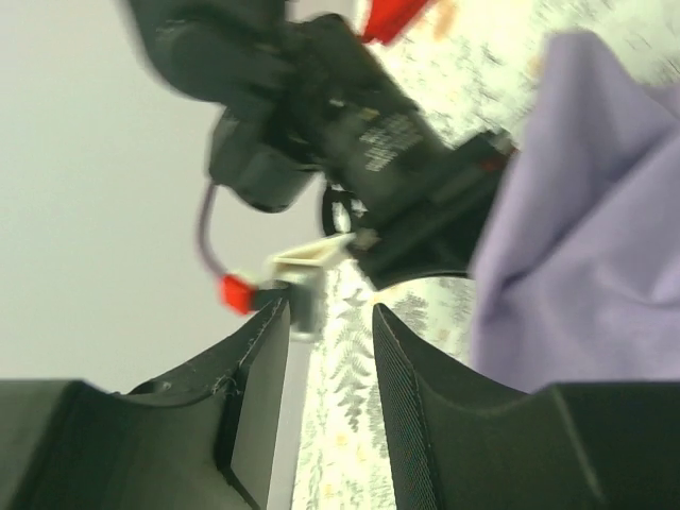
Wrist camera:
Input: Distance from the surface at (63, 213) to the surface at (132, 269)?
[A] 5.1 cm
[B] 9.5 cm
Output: B
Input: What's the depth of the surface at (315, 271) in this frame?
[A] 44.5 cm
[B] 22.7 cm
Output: B
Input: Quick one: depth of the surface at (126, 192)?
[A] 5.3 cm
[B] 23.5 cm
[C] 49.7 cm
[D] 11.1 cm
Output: C
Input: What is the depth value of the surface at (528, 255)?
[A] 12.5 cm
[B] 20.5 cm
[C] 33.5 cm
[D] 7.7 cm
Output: B
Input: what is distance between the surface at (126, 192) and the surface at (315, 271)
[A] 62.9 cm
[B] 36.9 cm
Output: B
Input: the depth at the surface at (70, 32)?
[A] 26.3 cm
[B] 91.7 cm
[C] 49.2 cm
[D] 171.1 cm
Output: C
